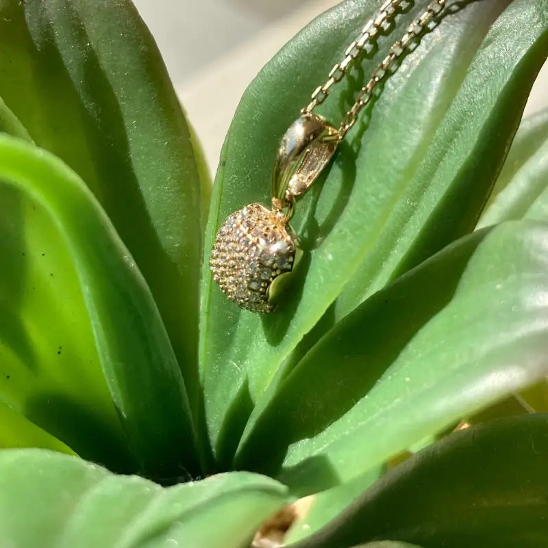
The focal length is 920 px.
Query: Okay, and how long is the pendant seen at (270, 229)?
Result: close to 1.9 cm
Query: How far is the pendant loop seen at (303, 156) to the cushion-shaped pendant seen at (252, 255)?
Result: 1.1 cm or so.
